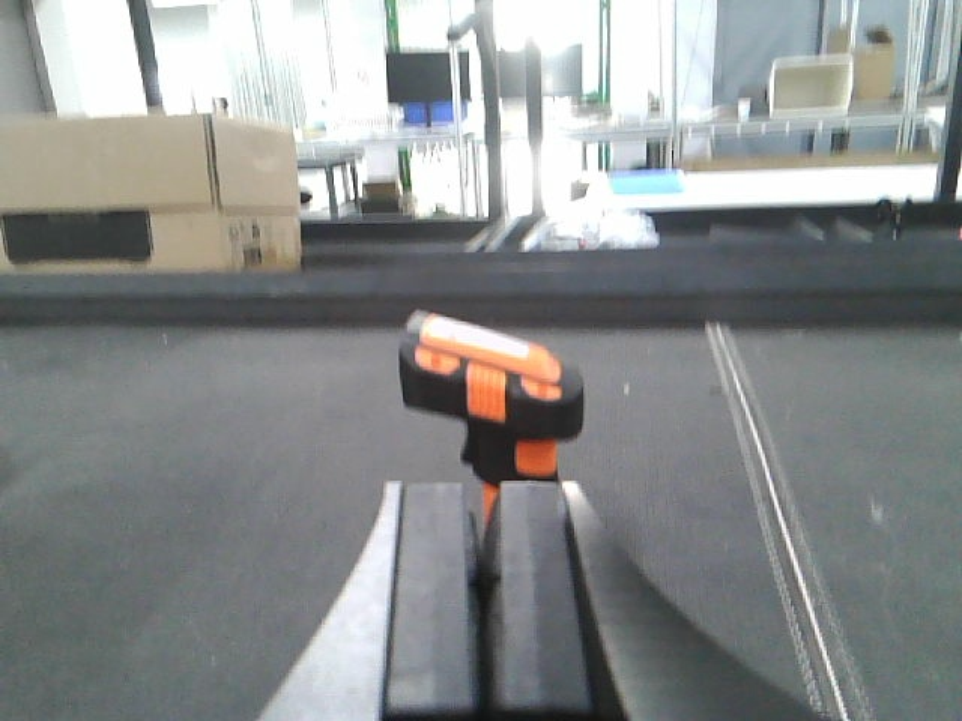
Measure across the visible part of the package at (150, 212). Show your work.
Physical size ≈ 22.0 cm
Opposite edges: (150, 116), (150, 271)
Size in pixels = 271 − 116 = 155 px
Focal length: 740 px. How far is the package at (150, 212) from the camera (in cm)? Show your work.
Distance from the camera = focal length × physical size ÷ size in pixels = 740 × 22.0 ÷ 155 = 105.0 cm
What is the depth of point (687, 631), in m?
0.081
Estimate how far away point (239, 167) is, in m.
1.101
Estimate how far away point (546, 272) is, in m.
0.968
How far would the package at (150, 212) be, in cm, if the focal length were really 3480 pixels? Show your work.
Distance from the camera = focal length × physical size ÷ size in pixels = 3480 × 22.0 ÷ 155 = 493.9 cm
